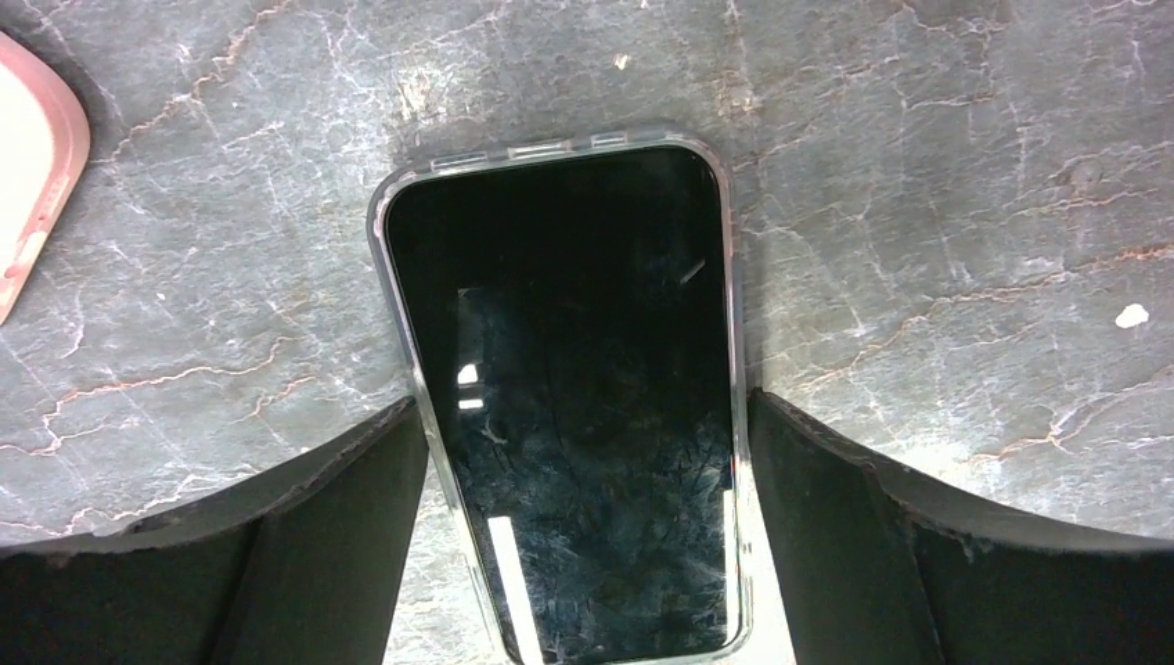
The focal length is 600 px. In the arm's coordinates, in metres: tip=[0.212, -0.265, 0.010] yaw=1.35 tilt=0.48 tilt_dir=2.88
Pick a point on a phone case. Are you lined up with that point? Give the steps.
Phone case: at (613, 142)
Where the gripper would land: (589, 408)
Gap right in the image ≈ 0.005 m
Gap up in the image ≈ 0.064 m
Image right, in the arm's axes = (cos(yaw), sin(yaw)) = (cos(1.35), sin(1.35)) = (0.219, 0.976)
Image up, in the arm's axes = (-sin(yaw), cos(yaw)) = (-0.976, 0.219)
Move = gap right * image right + gap up * image up = 0.005 * (0.219, 0.976) + 0.064 * (-0.976, 0.219) = (-0.061, 0.019) m
New position = tip + move = (0.212, -0.265) + (-0.061, 0.019) = (0.151, -0.246) m
Distance to move = sqrt((-0.061)^2 + 0.019^2) = 0.064 m
Lined up (within 0.02 m)? 0.064 >= 0.02, so no
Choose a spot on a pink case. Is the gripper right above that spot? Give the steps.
Pink case: at (42, 117)
Where the gripper would land: (589, 408)
Gap right in the image ≈ -0.102 m
Gap up in the image ≈ 0.069 m
Image right, in the arm's axes = (cos(yaw), sin(yaw)) = (cos(1.35), sin(1.35)) = (0.219, 0.976)
Image up, in the arm's axes = (-sin(yaw), cos(yaw)) = (-0.976, 0.219)
Move = gap right * image right + gap up * image up = -0.102 * (0.219, 0.976) + 0.069 * (-0.976, 0.219) = (-0.090, -0.084) m
New position = tip + move = (0.212, -0.265) + (-0.090, -0.084) = (0.122, -0.349) m
Distance to move = sqrt((-0.090)^2 + (-0.084)^2) = 0.123 m
Lined up (within 0.02 m)? 0.123 >= 0.02, so no
